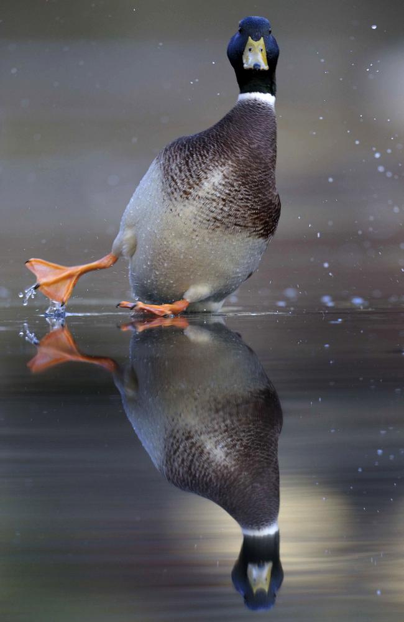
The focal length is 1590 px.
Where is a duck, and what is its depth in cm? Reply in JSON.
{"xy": [199, 200], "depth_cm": 154.2}
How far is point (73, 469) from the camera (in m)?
0.959
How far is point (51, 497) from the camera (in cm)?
92.2
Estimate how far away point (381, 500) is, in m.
0.917
